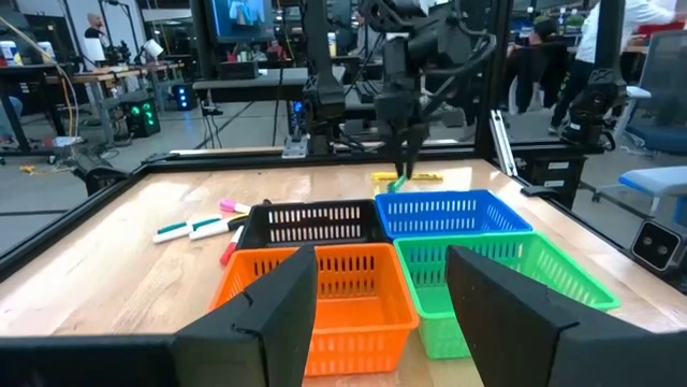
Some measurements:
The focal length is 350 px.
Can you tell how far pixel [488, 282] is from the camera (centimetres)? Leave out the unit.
7.9
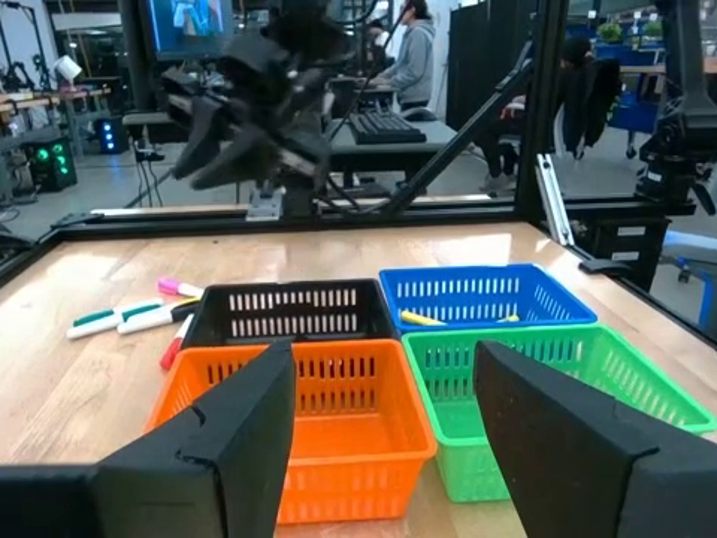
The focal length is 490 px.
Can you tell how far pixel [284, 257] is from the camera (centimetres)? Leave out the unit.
64.5
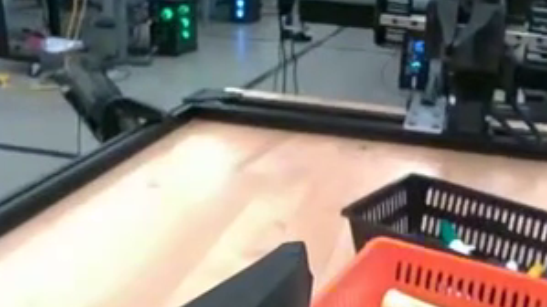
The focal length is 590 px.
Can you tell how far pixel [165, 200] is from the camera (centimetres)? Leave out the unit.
58.5
